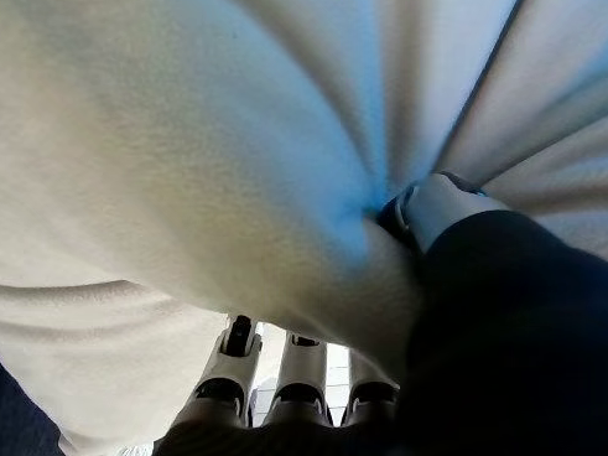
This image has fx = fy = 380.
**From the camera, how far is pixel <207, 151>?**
8.4 cm.

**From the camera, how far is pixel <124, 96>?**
8.5 cm.

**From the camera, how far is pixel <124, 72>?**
8.5 cm.

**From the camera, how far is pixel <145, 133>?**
8.6 cm.

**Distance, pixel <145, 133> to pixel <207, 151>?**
1.4 cm.

